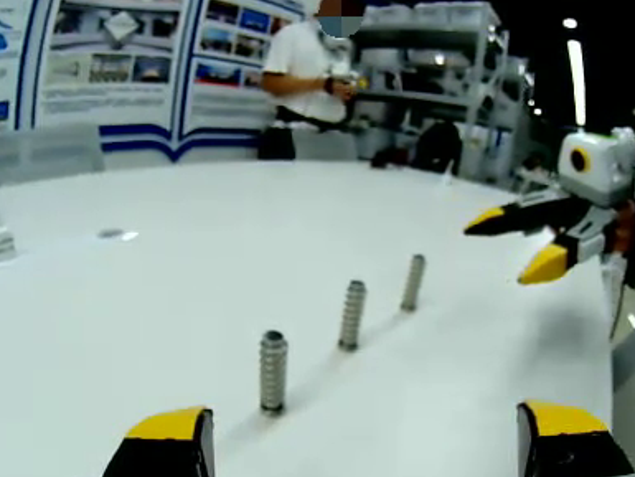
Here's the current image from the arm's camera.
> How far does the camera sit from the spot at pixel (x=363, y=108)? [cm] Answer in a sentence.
Relative to the camera, the spot at pixel (x=363, y=108) sits at a depth of 321.4 cm.
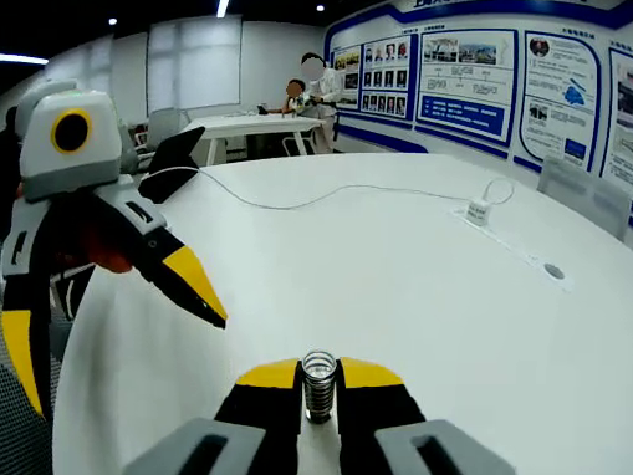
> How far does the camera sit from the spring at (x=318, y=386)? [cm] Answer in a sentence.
Relative to the camera, the spring at (x=318, y=386) sits at a depth of 10.5 cm.
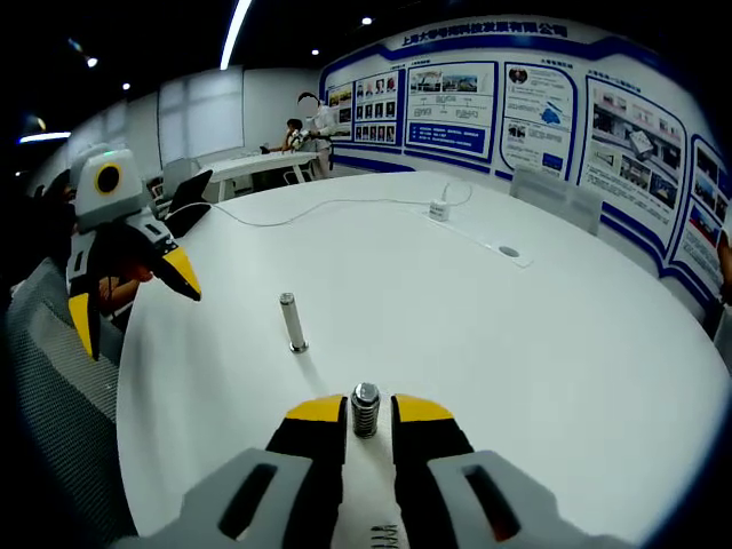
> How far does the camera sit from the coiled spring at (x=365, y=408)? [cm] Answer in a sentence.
Relative to the camera, the coiled spring at (x=365, y=408) sits at a depth of 11.2 cm.
